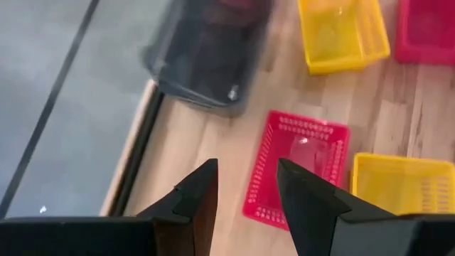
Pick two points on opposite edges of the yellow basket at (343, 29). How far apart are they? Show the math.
Physical size ≈ 12.3 cm
Edge pixels: (303, 37), (384, 28)
Apparent size = sqrt((384 - 303)^2 + (37 - 28)^2) = 81 px
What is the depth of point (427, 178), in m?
0.310
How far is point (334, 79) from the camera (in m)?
0.381
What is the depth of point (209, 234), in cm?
8.1
